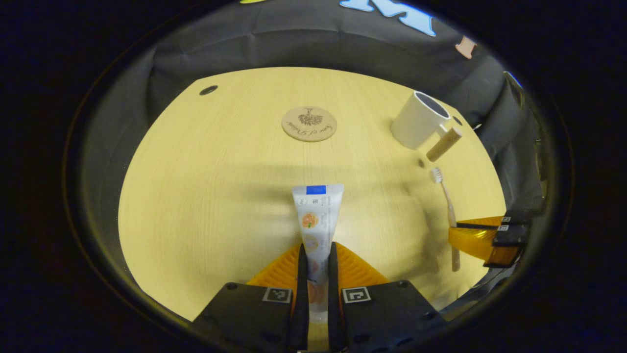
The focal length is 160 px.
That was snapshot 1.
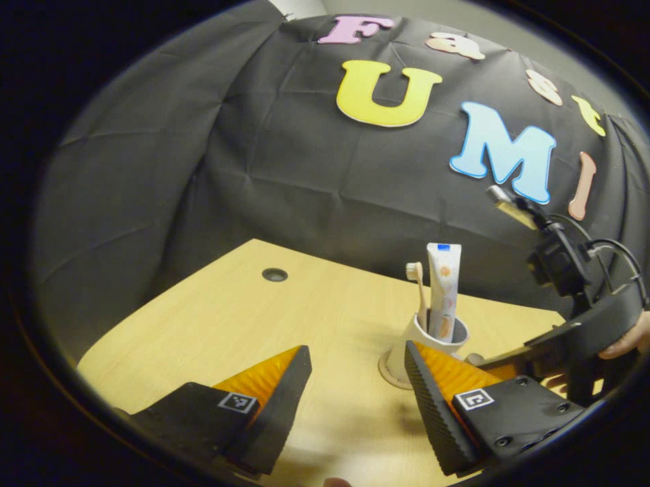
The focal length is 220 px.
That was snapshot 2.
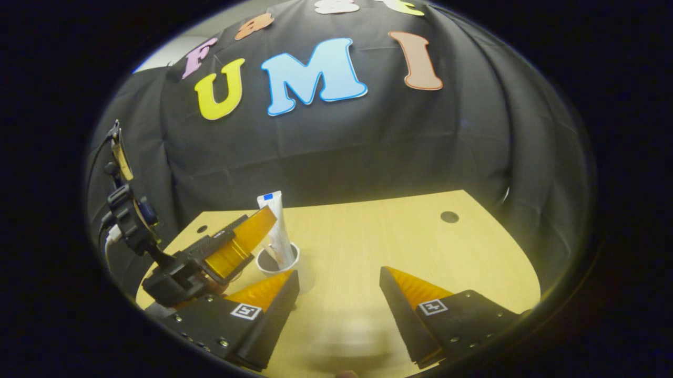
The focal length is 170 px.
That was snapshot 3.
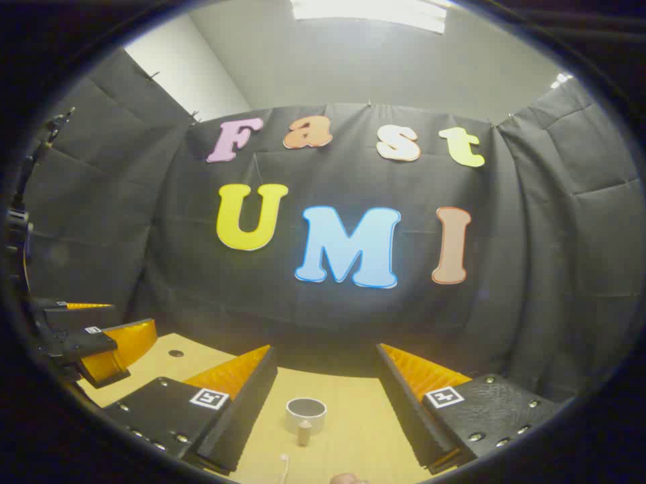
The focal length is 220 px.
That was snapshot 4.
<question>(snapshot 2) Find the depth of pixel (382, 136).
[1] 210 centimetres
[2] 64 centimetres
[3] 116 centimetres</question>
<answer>[2]</answer>
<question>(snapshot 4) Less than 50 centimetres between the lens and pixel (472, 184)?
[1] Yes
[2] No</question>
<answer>[2]</answer>
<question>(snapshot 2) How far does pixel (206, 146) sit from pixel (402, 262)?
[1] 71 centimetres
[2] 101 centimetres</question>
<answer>[2]</answer>
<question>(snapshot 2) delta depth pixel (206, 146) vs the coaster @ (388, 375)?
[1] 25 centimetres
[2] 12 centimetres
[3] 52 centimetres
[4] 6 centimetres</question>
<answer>[3]</answer>
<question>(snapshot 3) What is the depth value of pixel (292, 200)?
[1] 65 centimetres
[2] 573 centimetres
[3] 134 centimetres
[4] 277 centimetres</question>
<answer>[1]</answer>
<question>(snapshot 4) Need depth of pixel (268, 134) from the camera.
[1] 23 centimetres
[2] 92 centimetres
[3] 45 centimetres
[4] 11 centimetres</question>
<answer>[2]</answer>
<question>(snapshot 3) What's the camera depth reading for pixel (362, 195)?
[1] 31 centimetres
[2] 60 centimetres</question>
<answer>[2]</answer>
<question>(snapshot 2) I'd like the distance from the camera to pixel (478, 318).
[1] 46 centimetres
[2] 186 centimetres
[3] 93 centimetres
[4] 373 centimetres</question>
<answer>[1]</answer>
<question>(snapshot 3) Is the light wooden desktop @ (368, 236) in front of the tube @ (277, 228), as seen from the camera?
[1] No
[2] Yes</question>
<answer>[1]</answer>
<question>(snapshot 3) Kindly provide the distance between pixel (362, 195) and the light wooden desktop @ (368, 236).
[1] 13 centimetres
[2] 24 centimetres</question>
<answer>[2]</answer>
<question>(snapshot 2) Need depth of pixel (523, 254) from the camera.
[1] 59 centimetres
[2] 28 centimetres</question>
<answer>[1]</answer>
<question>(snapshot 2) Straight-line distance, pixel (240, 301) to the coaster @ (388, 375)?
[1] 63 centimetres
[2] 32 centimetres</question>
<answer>[2]</answer>
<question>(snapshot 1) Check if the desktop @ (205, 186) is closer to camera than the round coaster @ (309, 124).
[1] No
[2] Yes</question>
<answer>[2]</answer>
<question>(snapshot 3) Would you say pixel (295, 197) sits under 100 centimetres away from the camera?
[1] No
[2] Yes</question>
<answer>[2]</answer>
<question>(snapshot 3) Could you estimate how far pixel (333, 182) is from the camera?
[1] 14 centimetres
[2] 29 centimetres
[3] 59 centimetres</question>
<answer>[3]</answer>
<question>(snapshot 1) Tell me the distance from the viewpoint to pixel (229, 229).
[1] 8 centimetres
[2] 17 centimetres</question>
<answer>[2]</answer>
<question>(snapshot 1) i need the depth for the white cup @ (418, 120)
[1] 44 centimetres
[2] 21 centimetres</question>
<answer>[2]</answer>
